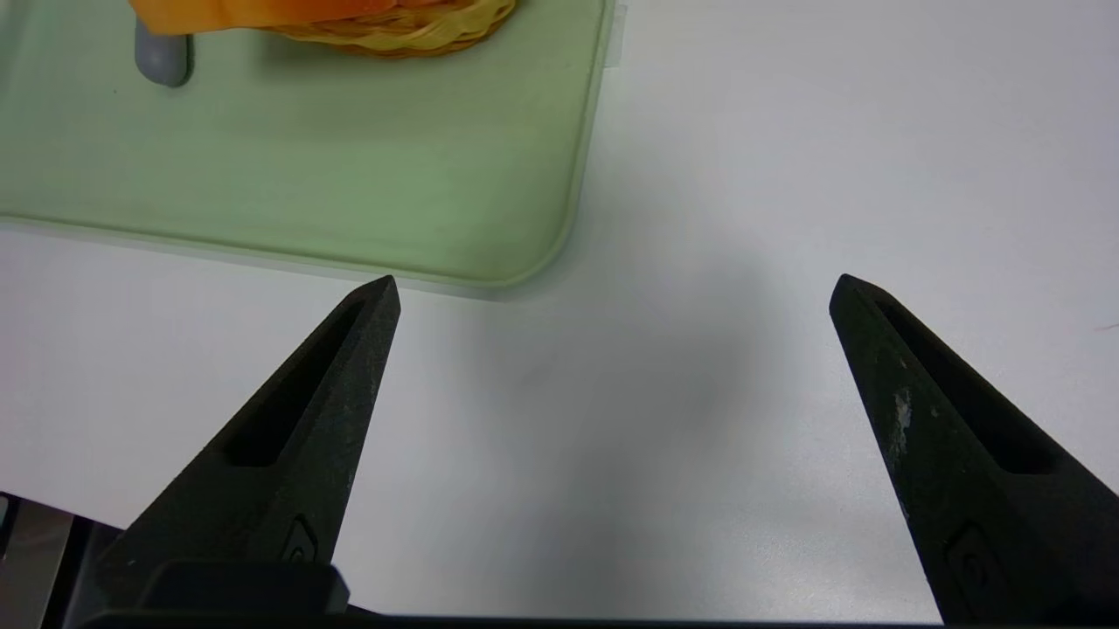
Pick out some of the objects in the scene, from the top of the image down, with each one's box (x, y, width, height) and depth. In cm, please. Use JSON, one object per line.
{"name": "green tray", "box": [0, 0, 613, 286], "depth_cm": 26.0}
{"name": "yellow wicker basket", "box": [265, 0, 252, 59], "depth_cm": 23.5}

